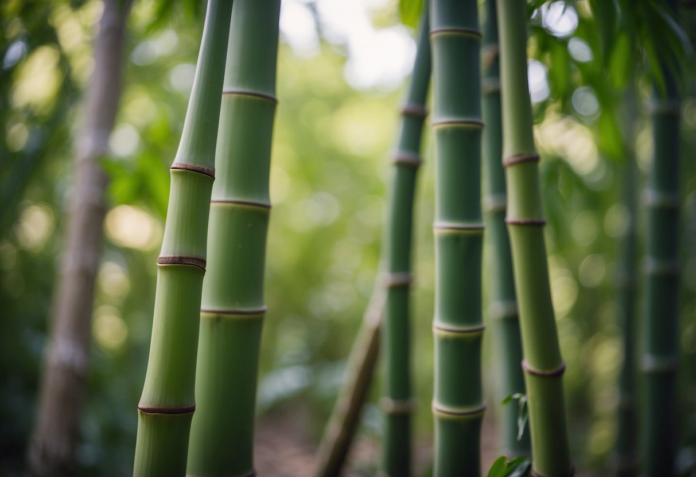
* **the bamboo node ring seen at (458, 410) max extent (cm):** 7.2
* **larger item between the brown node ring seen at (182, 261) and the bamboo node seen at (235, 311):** bamboo node
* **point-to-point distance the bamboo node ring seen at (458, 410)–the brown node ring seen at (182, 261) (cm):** 43.6
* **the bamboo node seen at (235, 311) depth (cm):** 68.4
